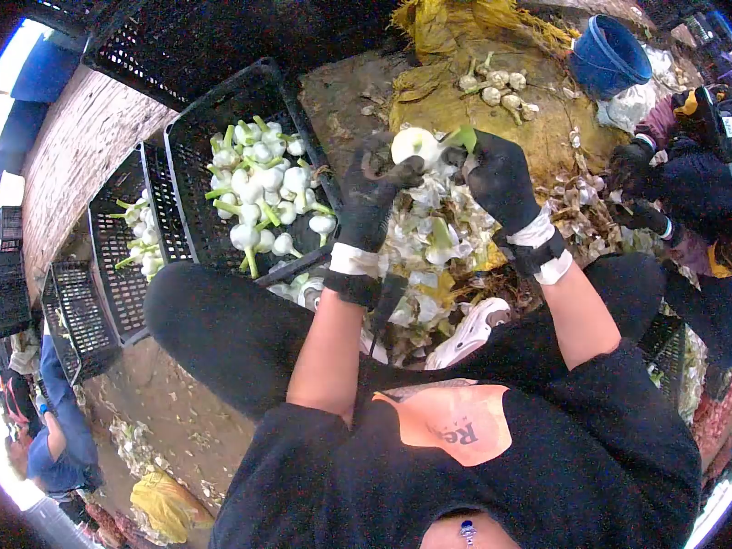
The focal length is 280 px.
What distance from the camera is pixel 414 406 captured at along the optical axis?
265mm

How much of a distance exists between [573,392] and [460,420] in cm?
13.7

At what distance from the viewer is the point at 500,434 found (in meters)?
0.199

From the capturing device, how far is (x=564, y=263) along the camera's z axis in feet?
0.810

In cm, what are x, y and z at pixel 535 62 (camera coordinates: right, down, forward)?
(55.8, -69.1, 59.7)

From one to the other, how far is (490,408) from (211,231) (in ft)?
2.061

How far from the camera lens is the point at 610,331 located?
9.20 inches

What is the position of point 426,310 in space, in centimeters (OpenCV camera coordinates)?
(13.6, 8.0, 62.0)

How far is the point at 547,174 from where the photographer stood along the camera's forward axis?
0.641m

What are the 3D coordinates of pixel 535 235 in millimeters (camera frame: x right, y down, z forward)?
(176, -40, 253)

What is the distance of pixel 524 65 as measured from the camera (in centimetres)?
60.1

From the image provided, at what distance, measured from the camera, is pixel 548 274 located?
259 mm

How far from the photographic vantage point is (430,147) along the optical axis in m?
0.288

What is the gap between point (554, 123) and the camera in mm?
609
